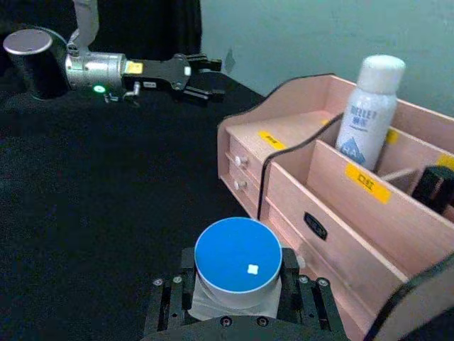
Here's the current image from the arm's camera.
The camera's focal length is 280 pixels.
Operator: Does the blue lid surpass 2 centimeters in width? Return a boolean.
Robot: True
